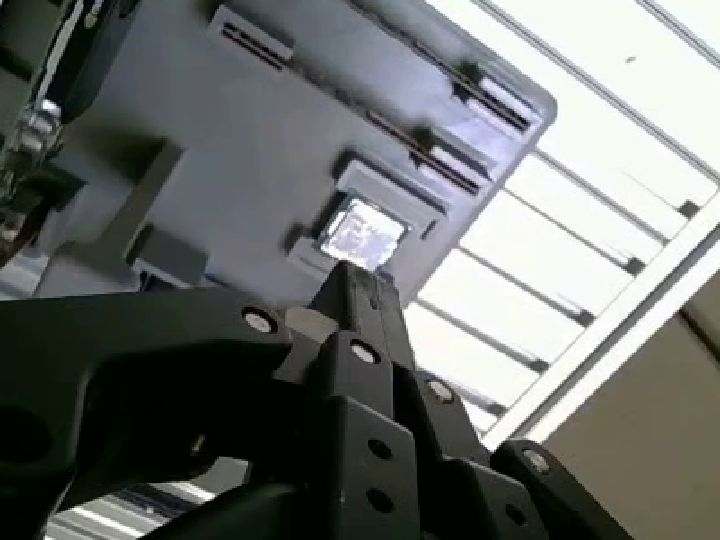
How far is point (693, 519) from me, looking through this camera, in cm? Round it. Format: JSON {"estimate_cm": 165}
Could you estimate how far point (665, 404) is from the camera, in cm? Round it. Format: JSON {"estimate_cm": 148}
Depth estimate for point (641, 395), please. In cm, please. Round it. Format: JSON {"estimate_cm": 147}
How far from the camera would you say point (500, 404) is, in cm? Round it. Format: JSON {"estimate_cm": 44}
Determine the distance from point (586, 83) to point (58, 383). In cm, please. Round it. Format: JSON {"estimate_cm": 32}
